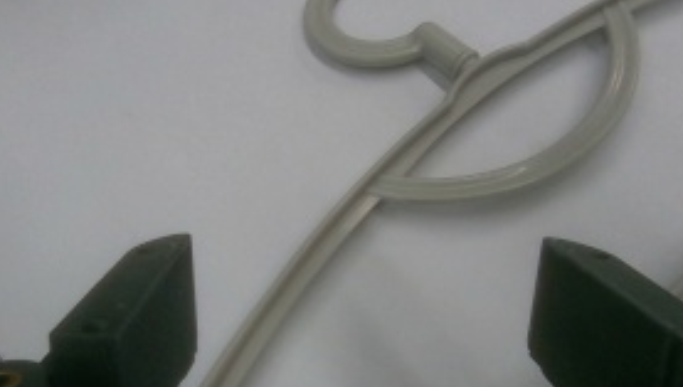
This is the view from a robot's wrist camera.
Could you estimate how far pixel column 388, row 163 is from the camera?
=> 19.0 cm
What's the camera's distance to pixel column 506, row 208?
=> 18.4 cm
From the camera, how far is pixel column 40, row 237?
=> 19.2 cm
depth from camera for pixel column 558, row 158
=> 18.4 cm
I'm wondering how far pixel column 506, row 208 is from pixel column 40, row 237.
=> 16.8 cm
